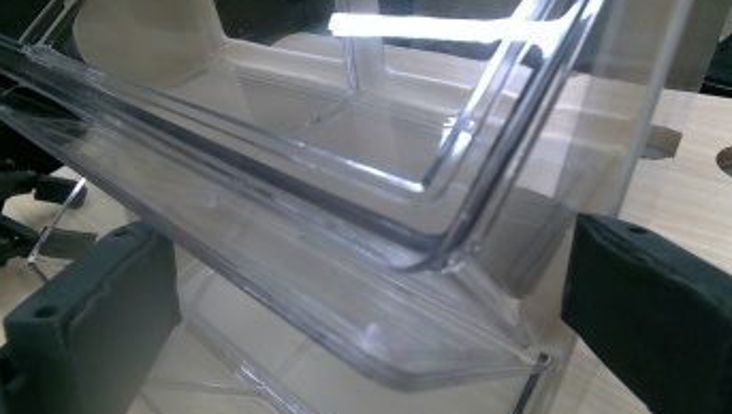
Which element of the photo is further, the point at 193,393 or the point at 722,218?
the point at 722,218

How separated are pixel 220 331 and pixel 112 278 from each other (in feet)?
0.80

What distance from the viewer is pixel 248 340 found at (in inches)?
11.35

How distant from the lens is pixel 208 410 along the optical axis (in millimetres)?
257

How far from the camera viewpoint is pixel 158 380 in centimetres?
27.4

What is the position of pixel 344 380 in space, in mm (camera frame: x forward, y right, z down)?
(260, -13, 98)

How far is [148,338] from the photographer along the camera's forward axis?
0.268ft

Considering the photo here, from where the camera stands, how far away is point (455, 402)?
0.804 ft

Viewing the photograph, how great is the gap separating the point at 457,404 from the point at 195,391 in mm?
151

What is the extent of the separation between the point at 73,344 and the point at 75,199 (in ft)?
1.38

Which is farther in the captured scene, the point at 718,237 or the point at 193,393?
the point at 718,237

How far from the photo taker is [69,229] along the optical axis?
39.1cm

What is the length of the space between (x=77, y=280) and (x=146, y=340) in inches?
0.78

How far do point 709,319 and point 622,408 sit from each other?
0.646 feet

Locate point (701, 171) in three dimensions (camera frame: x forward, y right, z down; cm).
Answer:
(35.2, 24.0, -2.5)

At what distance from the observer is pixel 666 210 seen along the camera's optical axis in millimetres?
328

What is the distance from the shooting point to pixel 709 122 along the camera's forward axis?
396 millimetres

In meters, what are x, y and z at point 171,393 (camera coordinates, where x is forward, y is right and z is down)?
(0.267, -0.116, 0.112)

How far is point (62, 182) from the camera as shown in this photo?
402 millimetres

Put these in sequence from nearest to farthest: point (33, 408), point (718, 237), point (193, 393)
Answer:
point (33, 408), point (193, 393), point (718, 237)

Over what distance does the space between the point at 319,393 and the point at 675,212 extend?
0.862 ft

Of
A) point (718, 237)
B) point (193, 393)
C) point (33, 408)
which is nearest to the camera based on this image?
point (33, 408)
